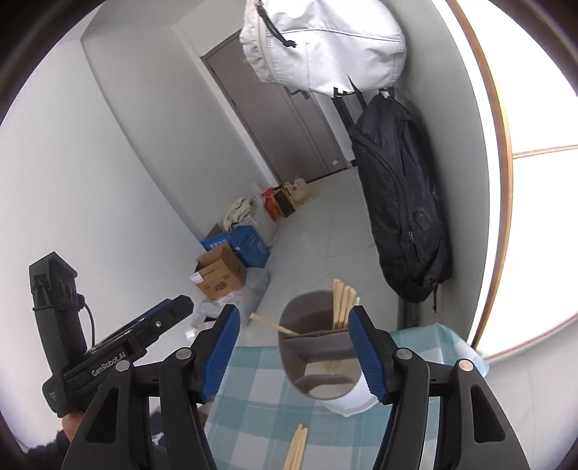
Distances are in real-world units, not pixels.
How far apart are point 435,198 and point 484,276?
0.552ft

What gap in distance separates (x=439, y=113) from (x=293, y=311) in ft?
1.07

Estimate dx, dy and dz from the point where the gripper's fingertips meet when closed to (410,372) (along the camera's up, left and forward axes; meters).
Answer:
(-0.006, -0.039, -0.068)

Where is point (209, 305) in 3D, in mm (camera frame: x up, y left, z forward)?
(-324, 508, 1223)

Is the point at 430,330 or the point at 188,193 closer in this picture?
the point at 430,330

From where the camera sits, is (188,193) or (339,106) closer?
(339,106)

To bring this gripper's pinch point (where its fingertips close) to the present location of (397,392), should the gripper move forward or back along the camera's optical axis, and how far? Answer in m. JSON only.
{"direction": "back", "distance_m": 0.069}

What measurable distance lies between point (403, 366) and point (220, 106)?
8.684ft

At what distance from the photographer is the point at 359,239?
127.4 cm

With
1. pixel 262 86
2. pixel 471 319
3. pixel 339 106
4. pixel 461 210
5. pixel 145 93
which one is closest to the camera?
pixel 461 210

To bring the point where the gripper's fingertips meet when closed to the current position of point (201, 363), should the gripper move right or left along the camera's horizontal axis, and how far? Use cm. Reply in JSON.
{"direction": "left", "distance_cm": 3.6}

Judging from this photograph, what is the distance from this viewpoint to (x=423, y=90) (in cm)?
20.7

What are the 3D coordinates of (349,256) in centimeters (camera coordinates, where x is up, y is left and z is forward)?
(-3.5, -30.0, 120.9)

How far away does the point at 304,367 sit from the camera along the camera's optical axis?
0.899ft

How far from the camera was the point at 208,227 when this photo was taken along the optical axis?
155.0 cm

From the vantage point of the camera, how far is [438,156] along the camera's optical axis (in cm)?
28.3

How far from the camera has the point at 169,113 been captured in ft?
4.33

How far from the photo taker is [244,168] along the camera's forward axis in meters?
2.14

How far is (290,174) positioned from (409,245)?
92.12 inches

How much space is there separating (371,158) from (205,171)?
1623mm

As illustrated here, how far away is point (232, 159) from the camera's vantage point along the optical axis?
2.00 m

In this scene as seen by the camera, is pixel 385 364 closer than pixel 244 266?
Yes

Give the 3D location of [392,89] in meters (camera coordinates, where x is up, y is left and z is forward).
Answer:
(0.277, -0.166, 0.281)

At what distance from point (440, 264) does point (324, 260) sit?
36.00 inches

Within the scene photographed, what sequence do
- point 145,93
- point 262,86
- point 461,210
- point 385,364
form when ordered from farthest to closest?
point 262,86 → point 145,93 → point 461,210 → point 385,364

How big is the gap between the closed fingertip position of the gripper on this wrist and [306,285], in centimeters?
108.5

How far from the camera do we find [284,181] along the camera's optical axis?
2601 mm
